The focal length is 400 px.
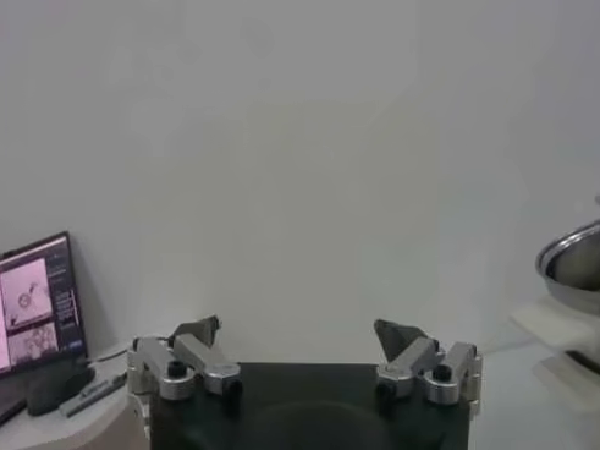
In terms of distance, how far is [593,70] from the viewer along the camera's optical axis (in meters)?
0.612

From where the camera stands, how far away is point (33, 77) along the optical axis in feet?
2.643

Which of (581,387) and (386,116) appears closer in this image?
(581,387)

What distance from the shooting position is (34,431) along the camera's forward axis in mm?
486

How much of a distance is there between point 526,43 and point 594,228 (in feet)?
1.064

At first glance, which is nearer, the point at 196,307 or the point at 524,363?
the point at 524,363

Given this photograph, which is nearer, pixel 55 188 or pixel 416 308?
pixel 416 308

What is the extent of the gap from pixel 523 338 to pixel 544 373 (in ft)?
1.082

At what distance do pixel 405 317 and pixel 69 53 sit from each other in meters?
0.829

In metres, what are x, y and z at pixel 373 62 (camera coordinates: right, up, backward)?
(0.122, 0.272, -0.681)

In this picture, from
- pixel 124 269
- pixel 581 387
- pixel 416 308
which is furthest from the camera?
pixel 124 269

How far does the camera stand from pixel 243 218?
75.4cm

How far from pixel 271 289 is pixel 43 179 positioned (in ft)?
1.783

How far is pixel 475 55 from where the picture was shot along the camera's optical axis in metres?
0.649

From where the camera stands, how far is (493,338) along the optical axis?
697mm

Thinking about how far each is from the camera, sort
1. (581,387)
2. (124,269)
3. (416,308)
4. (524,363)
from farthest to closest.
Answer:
1. (124,269)
2. (416,308)
3. (524,363)
4. (581,387)

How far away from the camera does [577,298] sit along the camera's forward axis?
1.092 feet

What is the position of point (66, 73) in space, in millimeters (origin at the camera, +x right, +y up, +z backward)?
(-474, 306, -791)

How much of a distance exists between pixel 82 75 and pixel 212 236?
1.374ft

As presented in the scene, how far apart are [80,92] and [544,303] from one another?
2.812ft

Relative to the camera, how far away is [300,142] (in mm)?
719

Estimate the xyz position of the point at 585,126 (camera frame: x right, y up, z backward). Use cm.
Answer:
(43.4, 14.9, -62.5)

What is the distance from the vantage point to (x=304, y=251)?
2.427 ft
